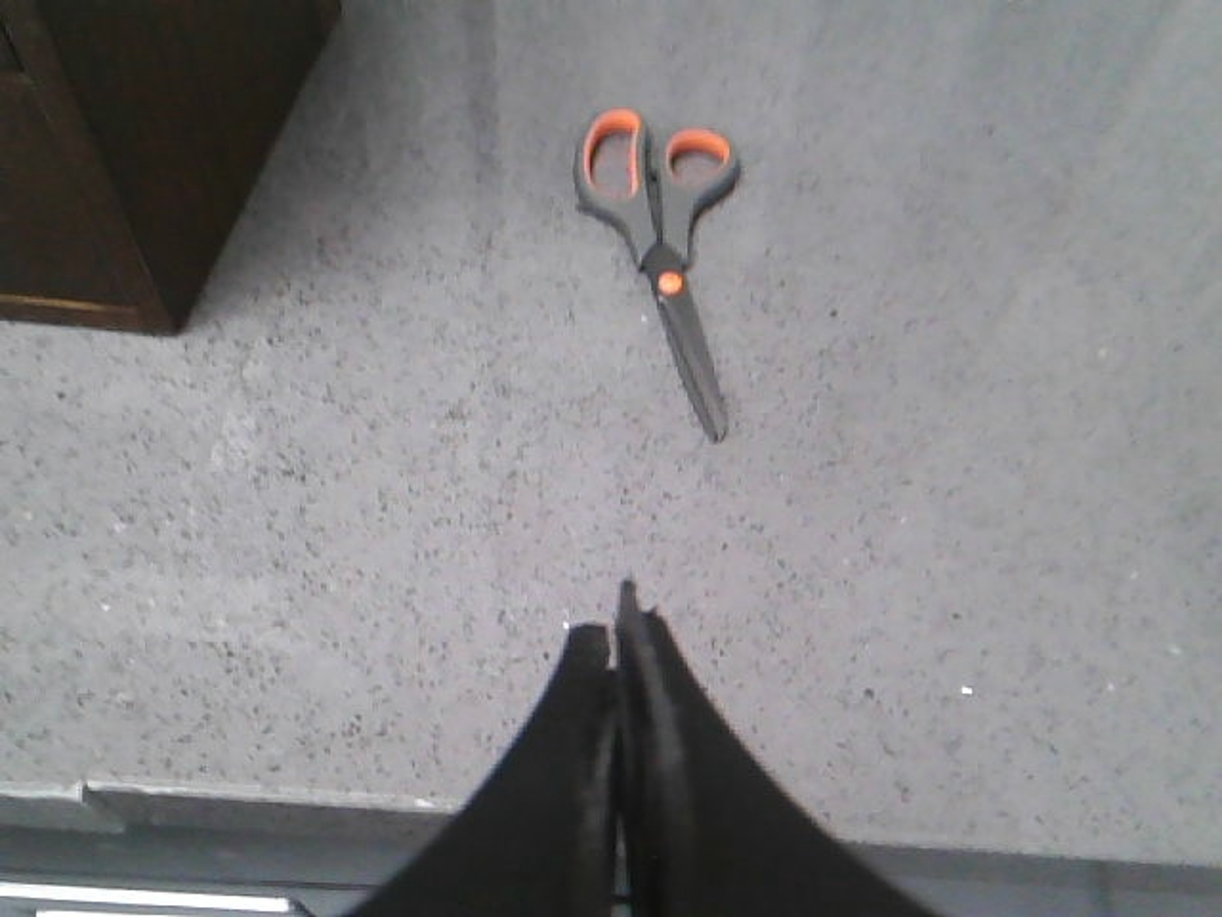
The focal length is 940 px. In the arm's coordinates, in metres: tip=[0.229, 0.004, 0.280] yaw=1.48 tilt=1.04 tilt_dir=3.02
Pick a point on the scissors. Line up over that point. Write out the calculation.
Scissors: at (655, 214)
Spot straight below the gripper: below the image
Gap right in the image ≈ 0.026 m
Gap up in the image ≈ 0.296 m
Image right, in the arm's axes = (cos(yaw), sin(yaw)) = (cos(1.48), sin(1.48)) = (0.091, 0.996)
Image up, in the arm's axes = (-sin(yaw), cos(yaw)) = (-0.996, 0.091)
Move = gap right * image right + gap up * image up = 0.026 * (0.091, 0.996) + 0.296 * (-0.996, 0.091) = (-0.292, 0.053) m
Goal = tip + move = (0.229, 0.004) + (-0.292, 0.053) = (-0.063, 0.057) m
Length of the move = sqrt((-0.292)^2 + 0.053^2) = 0.297 m
Lined up before the move (within 0.02 m)? 0.297 >= 0.02, so no
